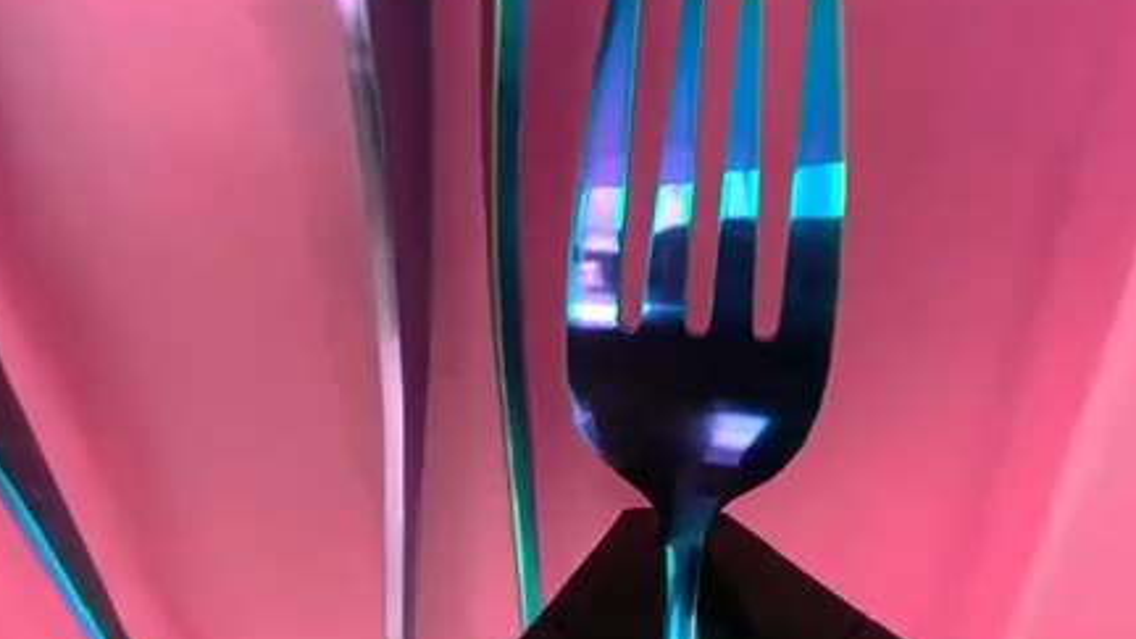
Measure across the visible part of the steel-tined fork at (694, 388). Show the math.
Physical size ≈ 2.7 cm
Edges: (569, 380), (821, 398)
Apparent size = sqrt((821 - 569)^2 + (398 - 380)^2) = 253 px
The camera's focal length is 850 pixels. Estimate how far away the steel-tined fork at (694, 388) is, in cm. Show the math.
Depth = focal length * physical size / apparent size = 850 * 2.7 / 253 = 9.1 cm
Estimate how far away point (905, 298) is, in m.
0.10
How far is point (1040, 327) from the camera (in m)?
0.10
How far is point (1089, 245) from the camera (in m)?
0.10
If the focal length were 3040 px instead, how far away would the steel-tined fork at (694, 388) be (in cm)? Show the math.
Depth = focal length * physical size / apparent size = 3040 * 2.7 / 253 = 32.4 cm
